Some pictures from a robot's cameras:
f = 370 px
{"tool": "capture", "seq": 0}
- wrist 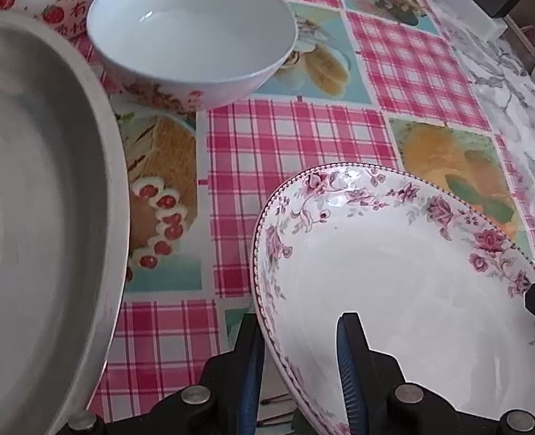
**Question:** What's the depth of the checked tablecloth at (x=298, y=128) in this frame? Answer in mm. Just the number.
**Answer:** 226

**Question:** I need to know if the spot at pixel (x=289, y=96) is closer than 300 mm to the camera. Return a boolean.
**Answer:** true

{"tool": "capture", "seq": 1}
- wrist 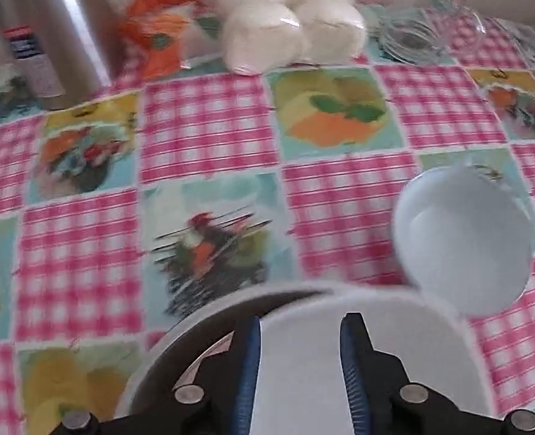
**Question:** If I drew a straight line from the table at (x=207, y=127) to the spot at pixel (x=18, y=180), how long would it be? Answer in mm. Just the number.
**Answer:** 200

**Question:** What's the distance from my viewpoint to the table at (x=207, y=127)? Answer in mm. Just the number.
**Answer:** 333

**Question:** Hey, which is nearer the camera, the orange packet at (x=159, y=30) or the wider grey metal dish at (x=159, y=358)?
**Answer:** wider grey metal dish

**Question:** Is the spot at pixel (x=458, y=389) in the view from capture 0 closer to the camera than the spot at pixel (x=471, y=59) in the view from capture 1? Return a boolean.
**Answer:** true

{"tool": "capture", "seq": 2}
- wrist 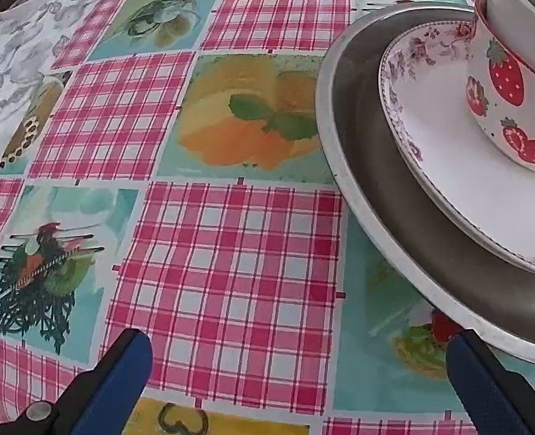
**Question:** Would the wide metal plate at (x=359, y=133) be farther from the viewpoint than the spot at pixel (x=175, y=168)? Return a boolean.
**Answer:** false

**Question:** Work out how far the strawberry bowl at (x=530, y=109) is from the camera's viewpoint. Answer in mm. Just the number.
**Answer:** 127

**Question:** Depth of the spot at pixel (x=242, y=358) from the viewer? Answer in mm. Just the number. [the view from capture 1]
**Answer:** 96

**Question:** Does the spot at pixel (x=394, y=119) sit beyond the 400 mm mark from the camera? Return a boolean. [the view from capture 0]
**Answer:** false

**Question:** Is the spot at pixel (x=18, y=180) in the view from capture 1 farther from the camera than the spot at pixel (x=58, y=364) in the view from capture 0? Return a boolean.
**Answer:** true

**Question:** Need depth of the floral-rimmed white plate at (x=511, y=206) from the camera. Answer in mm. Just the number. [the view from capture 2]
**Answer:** 155

